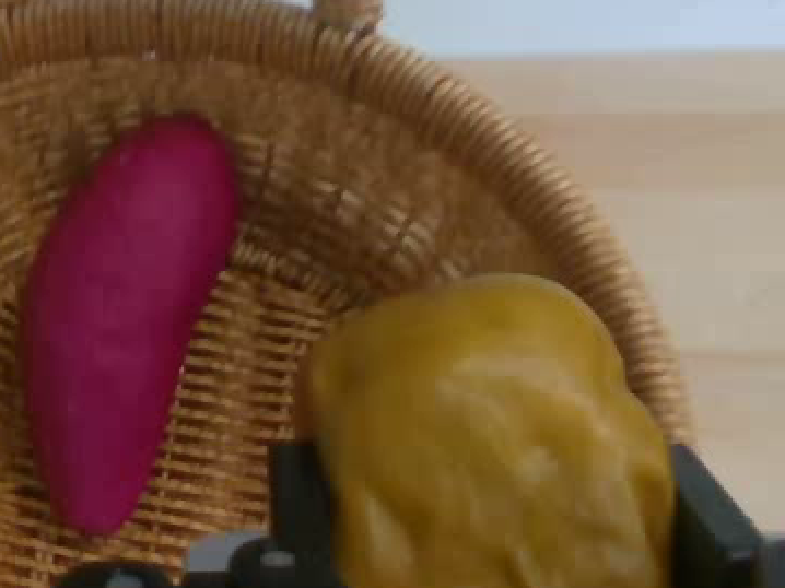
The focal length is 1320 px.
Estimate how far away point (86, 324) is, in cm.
32.8
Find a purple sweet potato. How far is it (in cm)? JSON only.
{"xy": [132, 259], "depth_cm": 33.0}
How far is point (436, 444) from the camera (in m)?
0.158
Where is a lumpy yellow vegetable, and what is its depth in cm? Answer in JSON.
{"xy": [495, 462], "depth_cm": 15.7}
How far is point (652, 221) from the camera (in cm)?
37.4
